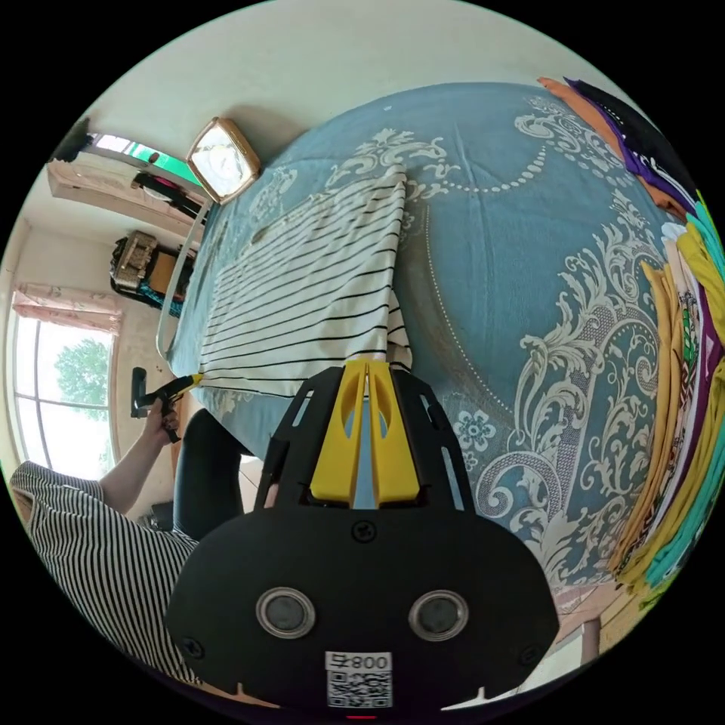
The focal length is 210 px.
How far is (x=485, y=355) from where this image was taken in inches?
8.36

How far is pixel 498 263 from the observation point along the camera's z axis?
0.21m

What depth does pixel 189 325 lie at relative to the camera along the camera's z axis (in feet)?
2.57

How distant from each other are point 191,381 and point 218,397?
106 mm

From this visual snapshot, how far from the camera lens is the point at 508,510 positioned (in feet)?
0.55

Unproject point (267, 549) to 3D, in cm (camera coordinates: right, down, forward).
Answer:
(-2.5, 4.6, 3.8)

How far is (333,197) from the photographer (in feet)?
1.20

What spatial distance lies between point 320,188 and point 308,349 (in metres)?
0.43

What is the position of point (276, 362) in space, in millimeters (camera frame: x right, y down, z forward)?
(-162, -10, 361)

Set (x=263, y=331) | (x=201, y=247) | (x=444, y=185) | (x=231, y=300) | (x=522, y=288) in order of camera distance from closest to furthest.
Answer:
(x=522, y=288)
(x=444, y=185)
(x=263, y=331)
(x=231, y=300)
(x=201, y=247)

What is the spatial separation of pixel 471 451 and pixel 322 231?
0.44 m

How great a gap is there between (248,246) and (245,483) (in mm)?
1860

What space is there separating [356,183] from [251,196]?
69.4 centimetres

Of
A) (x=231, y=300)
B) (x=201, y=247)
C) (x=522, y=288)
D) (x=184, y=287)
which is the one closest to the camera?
(x=522, y=288)

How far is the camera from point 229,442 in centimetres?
52.5

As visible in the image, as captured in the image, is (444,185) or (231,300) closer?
(444,185)

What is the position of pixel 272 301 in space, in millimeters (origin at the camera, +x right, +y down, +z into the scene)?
(-197, -140, 407)

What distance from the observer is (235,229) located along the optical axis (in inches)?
26.26

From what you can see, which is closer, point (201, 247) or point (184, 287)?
point (201, 247)

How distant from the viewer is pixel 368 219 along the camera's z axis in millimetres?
301

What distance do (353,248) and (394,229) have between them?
7.2cm

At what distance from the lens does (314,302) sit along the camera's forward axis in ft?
1.10
